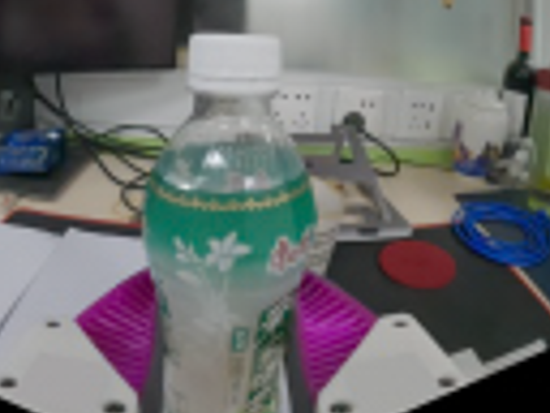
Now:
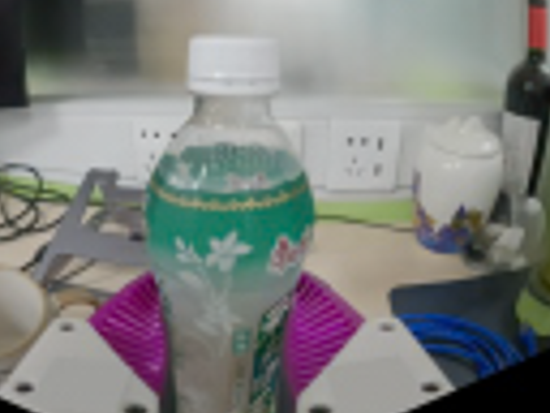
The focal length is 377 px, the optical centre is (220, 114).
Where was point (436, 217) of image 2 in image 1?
[472, 149]
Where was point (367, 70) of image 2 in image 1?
[418, 59]
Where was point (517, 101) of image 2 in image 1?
[512, 83]
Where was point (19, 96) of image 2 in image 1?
[169, 60]
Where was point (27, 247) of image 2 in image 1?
hidden
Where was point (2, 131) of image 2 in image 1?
[121, 94]
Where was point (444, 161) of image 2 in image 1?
[477, 113]
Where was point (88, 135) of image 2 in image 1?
hidden
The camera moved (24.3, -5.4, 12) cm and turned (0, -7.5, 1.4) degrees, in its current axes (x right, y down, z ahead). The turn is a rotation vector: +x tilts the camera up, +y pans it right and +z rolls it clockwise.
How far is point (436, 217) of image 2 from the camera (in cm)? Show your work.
Match in image 1: (472, 149)
Lens distortion: too large to triangulate
Depth by eye ≈ 31.1 cm
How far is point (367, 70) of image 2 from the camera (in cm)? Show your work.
Match in image 1: (418, 59)
Lens distortion: too large to triangulate
Depth by eye ≈ 41.7 cm
